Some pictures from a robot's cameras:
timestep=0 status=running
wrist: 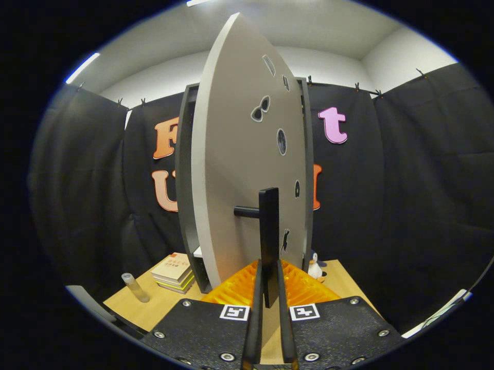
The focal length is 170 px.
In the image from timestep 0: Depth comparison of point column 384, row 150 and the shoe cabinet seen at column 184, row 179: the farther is point column 384, row 150.
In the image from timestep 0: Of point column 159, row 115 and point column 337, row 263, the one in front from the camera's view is point column 337, row 263.
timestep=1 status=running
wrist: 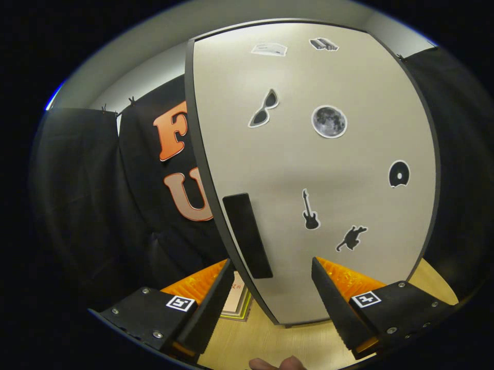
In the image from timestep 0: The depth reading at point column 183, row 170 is 0.48 metres.
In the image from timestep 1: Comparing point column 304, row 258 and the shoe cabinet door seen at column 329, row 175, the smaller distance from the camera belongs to the shoe cabinet door seen at column 329, row 175.
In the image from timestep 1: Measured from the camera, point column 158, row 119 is 0.75 metres away.
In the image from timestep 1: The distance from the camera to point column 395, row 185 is 0.17 metres.
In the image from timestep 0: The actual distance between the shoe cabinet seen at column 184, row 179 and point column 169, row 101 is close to 0.99 metres.
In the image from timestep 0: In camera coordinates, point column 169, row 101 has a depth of 1.04 metres.
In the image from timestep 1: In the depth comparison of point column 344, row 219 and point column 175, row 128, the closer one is point column 344, row 219.
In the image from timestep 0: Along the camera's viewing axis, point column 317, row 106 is 0.89 metres out.
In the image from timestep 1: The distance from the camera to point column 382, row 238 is 0.19 metres.
